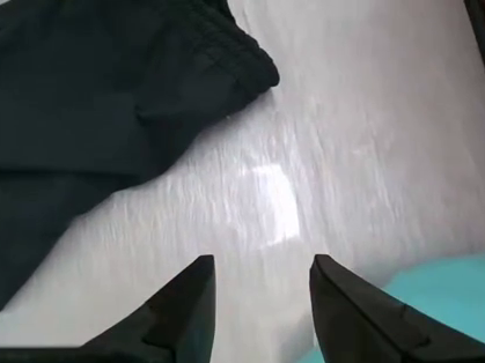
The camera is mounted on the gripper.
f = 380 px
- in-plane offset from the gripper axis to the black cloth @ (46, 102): Left: 22 centimeters; up: 2 centimeters.
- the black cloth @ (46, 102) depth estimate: 43 centimeters.
